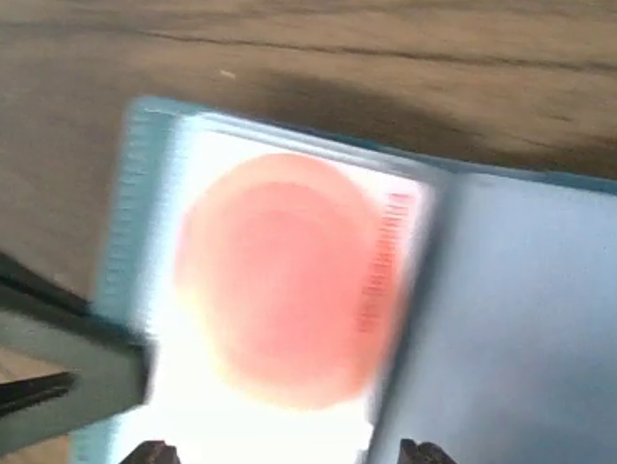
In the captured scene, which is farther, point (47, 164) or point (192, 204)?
point (47, 164)

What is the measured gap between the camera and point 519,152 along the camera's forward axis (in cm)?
12.9

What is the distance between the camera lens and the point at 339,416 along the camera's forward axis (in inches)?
4.57

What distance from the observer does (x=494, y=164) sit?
13.2 centimetres

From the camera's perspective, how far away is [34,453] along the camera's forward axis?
232mm

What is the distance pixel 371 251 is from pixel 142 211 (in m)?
0.06

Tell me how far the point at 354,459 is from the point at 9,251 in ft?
0.66

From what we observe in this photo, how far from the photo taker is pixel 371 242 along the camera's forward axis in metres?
0.11

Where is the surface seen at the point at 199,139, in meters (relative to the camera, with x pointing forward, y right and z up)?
(0.142, -0.024, 0.020)

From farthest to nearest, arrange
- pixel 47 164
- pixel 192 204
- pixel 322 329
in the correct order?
pixel 47 164
pixel 192 204
pixel 322 329

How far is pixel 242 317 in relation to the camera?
0.13 meters

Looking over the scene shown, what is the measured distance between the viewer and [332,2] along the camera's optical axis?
0.16m

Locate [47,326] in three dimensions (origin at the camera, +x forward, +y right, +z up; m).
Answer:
(0.145, -0.059, -0.021)

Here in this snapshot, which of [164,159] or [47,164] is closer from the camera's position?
[164,159]

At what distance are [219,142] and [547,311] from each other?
0.08m

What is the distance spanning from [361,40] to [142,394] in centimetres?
9.9

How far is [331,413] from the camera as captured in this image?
11.7 cm

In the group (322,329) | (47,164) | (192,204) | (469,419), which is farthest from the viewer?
(47,164)

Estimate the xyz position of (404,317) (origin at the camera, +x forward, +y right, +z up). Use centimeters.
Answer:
(11.1, 1.6, -1.5)

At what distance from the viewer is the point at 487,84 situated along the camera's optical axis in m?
0.14

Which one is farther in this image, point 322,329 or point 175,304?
point 175,304

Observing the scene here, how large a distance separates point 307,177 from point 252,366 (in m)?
0.04
